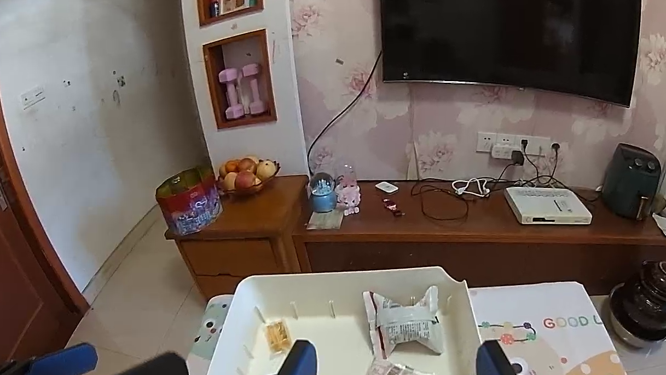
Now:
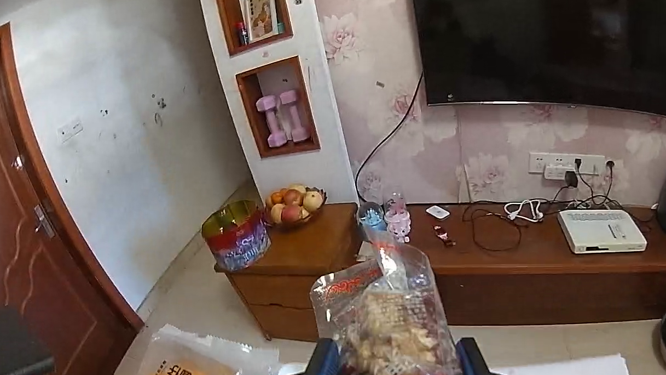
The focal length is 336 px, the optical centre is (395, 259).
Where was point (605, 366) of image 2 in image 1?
[565, 289]
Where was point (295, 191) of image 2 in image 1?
[249, 160]
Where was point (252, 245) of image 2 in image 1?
[204, 209]
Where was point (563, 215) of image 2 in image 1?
[509, 190]
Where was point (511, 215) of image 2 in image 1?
[458, 190]
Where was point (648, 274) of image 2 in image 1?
[595, 246]
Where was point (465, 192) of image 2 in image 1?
[414, 169]
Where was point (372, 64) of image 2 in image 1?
[334, 42]
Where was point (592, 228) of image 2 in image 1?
[538, 202]
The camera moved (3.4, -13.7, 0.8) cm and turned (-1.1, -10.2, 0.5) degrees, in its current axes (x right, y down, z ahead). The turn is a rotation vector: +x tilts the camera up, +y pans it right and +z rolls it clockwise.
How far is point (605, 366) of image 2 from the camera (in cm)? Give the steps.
Match in image 1: (565, 289)
Lens distortion: too large to triangulate
Depth ≈ 45.6 cm
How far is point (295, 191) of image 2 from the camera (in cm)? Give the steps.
Match in image 1: (249, 160)
Lens distortion: too large to triangulate
Depth ≈ 122.8 cm
